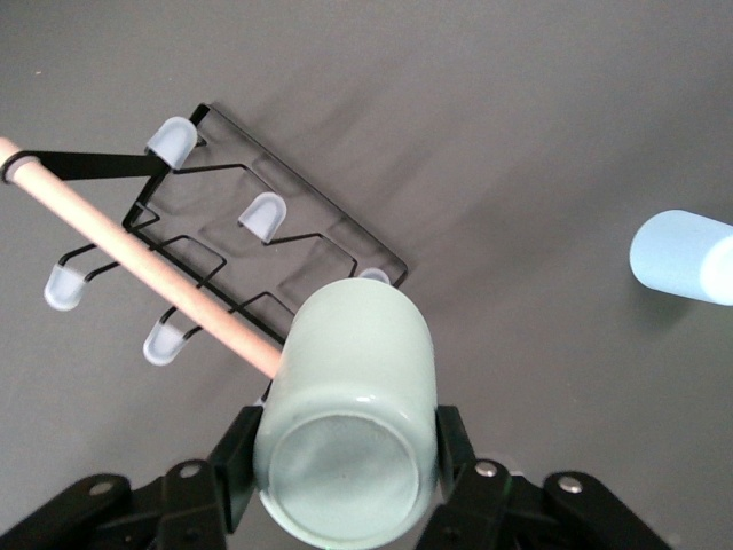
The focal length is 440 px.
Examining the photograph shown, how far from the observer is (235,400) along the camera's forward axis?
433 millimetres

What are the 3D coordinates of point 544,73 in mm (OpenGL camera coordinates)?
(148, 172, -373)

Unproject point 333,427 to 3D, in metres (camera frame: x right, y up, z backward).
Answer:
(-0.010, -0.042, -0.122)

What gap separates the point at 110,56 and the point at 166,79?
47 millimetres

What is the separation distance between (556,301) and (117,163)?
373 mm

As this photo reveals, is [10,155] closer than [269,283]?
Yes

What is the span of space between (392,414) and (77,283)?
0.212 metres

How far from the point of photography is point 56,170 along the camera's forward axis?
0.223m

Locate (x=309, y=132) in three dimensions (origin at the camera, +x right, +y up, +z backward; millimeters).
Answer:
(-51, 124, -379)

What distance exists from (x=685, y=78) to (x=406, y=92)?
0.791 ft

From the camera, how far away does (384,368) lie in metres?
0.132

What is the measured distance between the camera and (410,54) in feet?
1.203

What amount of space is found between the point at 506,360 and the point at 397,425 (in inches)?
13.32

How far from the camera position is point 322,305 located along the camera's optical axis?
0.171 meters

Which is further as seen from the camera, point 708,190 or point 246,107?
point 708,190

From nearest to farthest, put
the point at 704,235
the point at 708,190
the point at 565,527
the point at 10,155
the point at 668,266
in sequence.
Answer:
the point at 565,527, the point at 10,155, the point at 704,235, the point at 668,266, the point at 708,190

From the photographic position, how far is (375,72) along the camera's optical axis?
0.369 metres

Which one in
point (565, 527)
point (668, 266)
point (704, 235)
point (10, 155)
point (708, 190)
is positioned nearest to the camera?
point (565, 527)

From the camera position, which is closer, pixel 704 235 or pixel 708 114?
pixel 704 235

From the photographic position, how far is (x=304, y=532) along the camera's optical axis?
13.0 cm

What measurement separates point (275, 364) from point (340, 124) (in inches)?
9.07

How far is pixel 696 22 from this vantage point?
36.8 centimetres

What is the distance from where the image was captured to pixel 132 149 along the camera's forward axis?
37.7 cm
